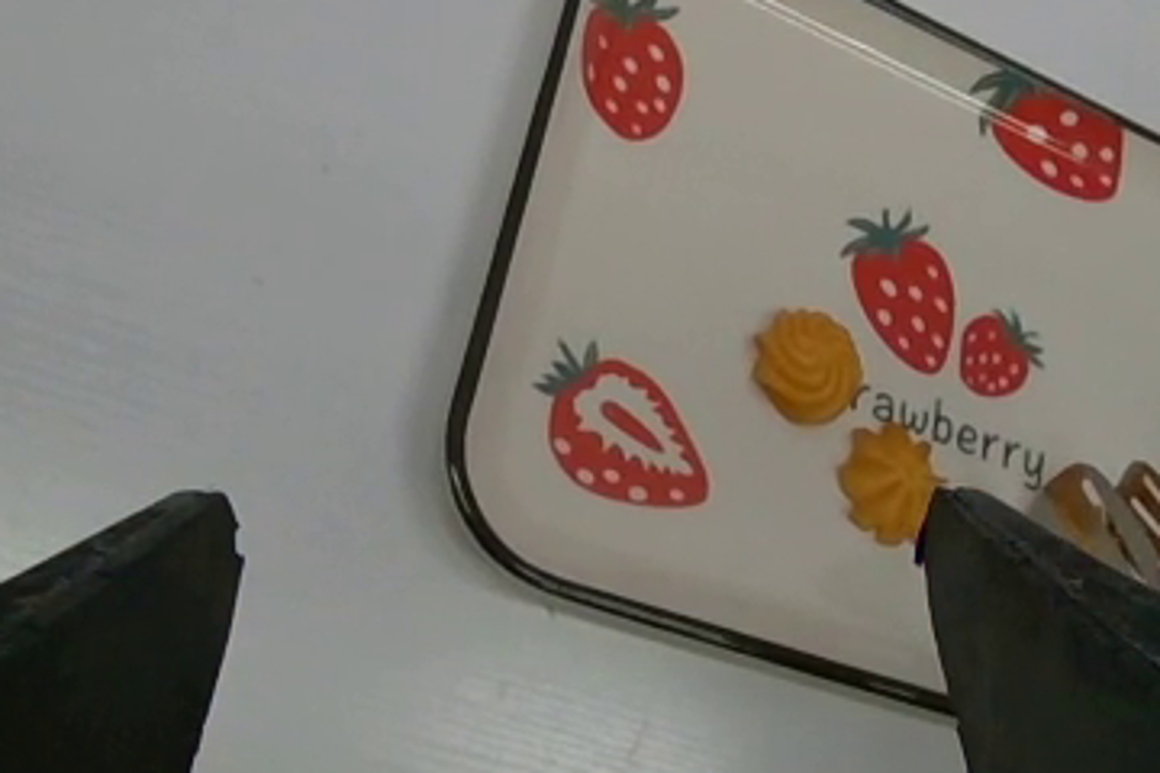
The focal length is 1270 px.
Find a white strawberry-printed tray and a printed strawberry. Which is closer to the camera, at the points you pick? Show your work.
White strawberry-printed tray: at (1052, 310), depth ≈ 50.2 cm
Printed strawberry: at (623, 446), depth ≈ 41.0 cm
Comparison: 41.0 < 50.2
Closer to the camera: printed strawberry
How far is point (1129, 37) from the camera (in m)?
0.57
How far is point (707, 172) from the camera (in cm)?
45.3
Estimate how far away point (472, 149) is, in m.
0.42
